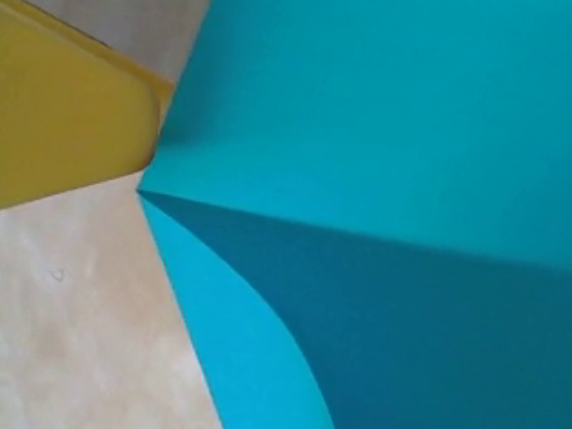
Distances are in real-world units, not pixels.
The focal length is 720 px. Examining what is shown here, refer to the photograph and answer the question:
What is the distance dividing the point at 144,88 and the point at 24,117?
0.90 inches

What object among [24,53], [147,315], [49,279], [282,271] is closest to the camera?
[24,53]

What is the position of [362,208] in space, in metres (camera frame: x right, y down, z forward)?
(0.014, -0.001, 0.132)

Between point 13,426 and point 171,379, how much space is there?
0.255ft

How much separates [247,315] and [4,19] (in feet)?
0.208

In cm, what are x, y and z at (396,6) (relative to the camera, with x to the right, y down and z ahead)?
(2.1, -4.0, 13.8)

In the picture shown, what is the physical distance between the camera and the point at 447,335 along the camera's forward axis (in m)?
0.124

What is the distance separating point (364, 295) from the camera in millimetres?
128

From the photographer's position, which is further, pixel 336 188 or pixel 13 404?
pixel 13 404

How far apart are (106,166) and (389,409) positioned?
0.212 feet

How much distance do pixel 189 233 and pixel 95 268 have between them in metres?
0.095

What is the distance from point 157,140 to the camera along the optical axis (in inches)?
5.32

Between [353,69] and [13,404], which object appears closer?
[353,69]

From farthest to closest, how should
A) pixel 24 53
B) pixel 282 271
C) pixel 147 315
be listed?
pixel 147 315 → pixel 282 271 → pixel 24 53

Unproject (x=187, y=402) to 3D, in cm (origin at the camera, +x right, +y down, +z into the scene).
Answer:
(-2.6, 5.0, 18.9)

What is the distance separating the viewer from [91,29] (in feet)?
0.808

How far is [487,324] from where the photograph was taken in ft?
0.403

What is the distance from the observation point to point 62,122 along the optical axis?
118 mm

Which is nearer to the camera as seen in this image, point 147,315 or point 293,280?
point 293,280

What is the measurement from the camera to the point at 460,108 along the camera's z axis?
0.430ft

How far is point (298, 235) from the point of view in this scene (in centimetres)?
13.4

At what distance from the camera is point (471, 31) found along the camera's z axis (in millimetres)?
133

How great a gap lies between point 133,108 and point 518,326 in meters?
0.077
